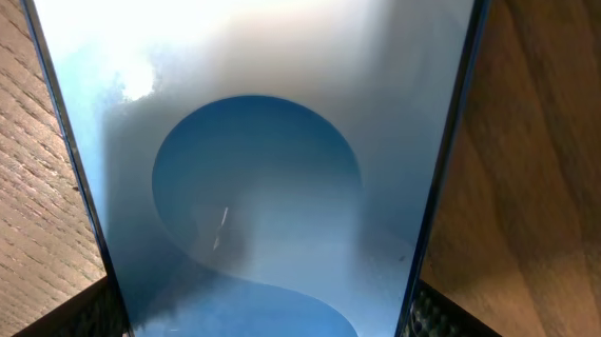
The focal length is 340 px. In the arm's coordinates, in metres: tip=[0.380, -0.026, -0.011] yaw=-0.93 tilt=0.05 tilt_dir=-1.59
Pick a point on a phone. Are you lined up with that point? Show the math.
Phone: at (257, 100)
Spot straight below the gripper: (262, 296)
Gap right in the picture ≈ -0.001 m
Gap up in the picture ≈ 0.057 m
Picture right, in the arm's axes = (cos(yaw), sin(yaw)) = (cos(-0.93), sin(-0.93)) = (0.598, -0.802)
Picture up, in the arm's axes = (-sin(yaw), cos(yaw)) = (0.802, 0.598)
Move = gap right × picture right + gap up × picture up = -0.001 × (0.598, -0.802) + 0.057 × (0.802, 0.598) = (0.045, 0.035) m
Target = tip + move = (0.380, -0.026) + (0.045, 0.035) = (0.425, 0.009) m
Distance to move = √(0.045² + 0.035²) = 0.057 m
Lined up (within 0.02 m)? 0.057 ≥ 0.02, so no
